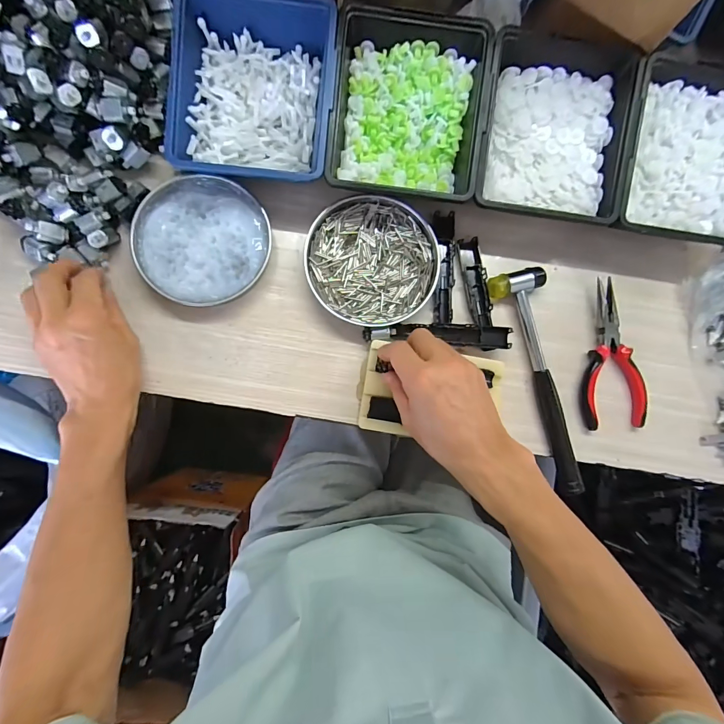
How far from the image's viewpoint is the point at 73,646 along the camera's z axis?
0.263 m

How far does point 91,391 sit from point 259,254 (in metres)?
0.195

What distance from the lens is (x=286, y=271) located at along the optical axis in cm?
39.4

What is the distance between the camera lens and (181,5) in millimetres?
335

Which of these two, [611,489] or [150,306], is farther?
[611,489]

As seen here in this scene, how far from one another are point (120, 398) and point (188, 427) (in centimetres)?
65.9

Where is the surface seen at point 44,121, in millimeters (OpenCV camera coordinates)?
(-312, -236, 366)

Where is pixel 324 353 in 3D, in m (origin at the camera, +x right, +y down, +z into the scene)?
(-0.039, -0.009, 0.390)

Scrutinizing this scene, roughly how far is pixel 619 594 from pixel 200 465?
0.890 m

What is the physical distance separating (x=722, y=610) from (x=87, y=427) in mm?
796

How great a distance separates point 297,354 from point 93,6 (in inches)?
14.31

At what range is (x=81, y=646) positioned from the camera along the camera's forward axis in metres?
0.266

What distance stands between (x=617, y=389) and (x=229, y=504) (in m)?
0.670

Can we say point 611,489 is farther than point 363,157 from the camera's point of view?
Yes

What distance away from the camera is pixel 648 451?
0.399 meters

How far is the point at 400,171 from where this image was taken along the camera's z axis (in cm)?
37.9

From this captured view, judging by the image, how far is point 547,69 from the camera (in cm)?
36.7

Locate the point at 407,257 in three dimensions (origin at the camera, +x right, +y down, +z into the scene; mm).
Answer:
(48, -110, 390)

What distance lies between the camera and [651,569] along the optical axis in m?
0.520

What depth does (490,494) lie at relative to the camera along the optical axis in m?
0.279
